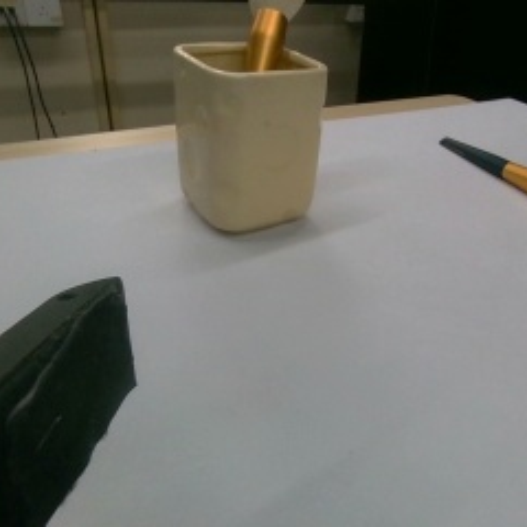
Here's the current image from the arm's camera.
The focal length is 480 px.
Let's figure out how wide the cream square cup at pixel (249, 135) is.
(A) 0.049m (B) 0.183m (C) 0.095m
C

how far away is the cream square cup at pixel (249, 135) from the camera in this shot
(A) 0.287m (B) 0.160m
A

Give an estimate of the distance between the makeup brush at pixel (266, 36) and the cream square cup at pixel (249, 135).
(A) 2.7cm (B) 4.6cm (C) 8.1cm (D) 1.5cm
C

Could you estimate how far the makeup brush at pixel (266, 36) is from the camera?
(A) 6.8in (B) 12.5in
B

